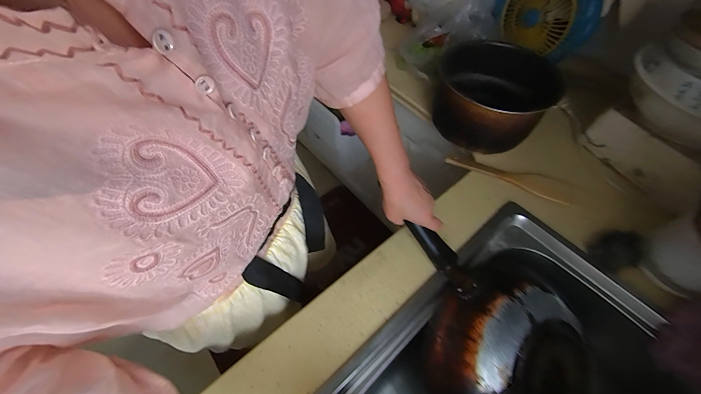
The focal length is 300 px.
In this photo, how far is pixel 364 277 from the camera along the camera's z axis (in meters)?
0.48

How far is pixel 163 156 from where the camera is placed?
0.17 metres

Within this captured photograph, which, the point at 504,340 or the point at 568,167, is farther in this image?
the point at 568,167

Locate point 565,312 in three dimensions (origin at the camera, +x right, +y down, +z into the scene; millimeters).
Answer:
(326, 176, 459)

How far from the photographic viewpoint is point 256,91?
8.30 inches

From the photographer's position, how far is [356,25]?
29.4 cm

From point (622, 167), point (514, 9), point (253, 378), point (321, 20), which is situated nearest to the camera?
point (321, 20)

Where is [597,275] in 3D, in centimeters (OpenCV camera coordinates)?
(39.8, 12.6, 48.6)

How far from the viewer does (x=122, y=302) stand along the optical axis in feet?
0.65

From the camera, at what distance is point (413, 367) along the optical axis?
465 mm

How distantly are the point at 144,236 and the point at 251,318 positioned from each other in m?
0.30

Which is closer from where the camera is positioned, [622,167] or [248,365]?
[248,365]

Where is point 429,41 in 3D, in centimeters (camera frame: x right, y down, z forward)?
(19.7, -38.8, 75.5)

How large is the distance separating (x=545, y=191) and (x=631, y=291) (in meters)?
0.20

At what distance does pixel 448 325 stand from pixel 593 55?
748 millimetres

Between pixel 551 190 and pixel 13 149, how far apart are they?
0.69m

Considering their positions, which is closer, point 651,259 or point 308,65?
point 308,65

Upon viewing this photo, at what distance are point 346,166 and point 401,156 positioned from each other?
587 mm

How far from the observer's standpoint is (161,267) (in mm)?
200

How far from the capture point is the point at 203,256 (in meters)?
0.23

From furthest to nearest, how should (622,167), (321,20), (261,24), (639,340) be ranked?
(622,167), (639,340), (321,20), (261,24)

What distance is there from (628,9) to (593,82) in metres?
0.19

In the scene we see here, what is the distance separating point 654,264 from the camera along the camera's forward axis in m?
0.47
